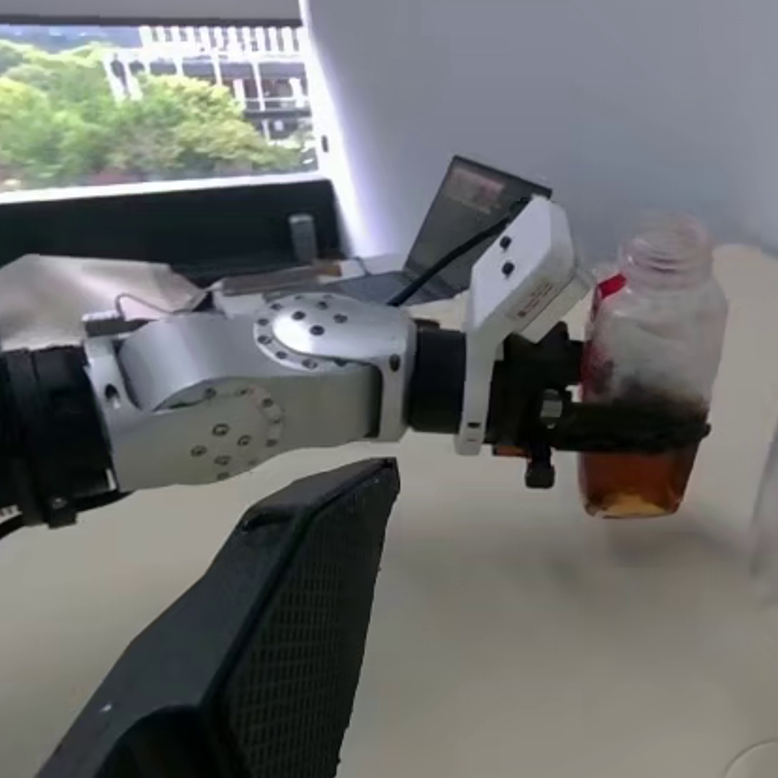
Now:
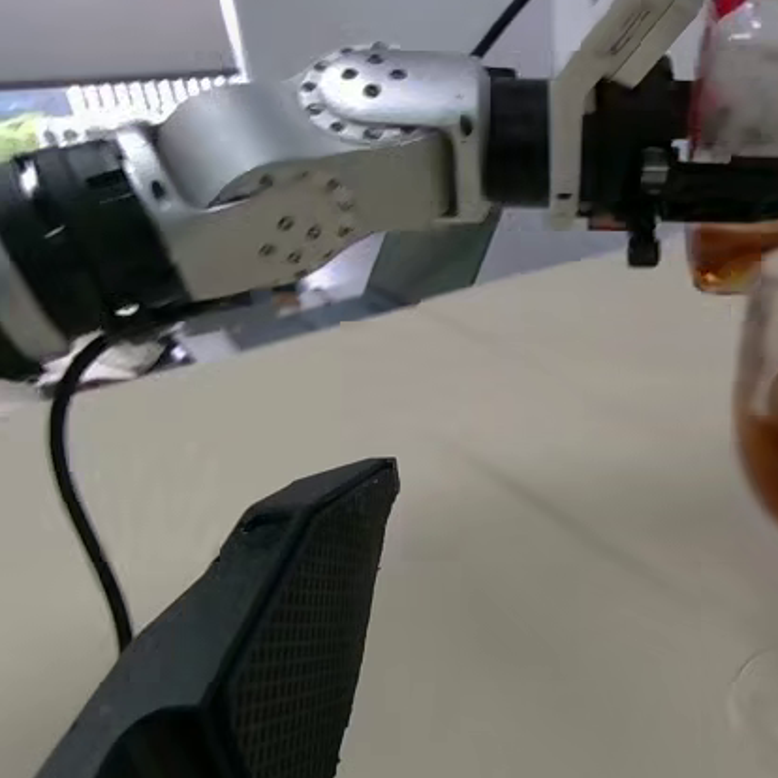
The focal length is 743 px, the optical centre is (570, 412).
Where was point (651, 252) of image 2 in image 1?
moved
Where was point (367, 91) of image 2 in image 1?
moved
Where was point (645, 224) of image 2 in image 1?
moved
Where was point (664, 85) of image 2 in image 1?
moved
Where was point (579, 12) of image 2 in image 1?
moved
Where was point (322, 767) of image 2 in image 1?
on the gripper
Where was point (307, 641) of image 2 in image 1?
on the gripper
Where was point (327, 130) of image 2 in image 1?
moved
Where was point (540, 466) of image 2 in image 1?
hidden
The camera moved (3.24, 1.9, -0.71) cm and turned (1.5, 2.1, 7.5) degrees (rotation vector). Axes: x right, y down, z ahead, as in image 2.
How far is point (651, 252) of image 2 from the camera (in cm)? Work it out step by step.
In image 1: it moved, so can't triangulate
Estimated depth ≈ 29.5 cm
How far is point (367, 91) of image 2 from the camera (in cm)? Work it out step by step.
In image 1: it moved, so can't triangulate
Estimated depth ≈ 26.1 cm
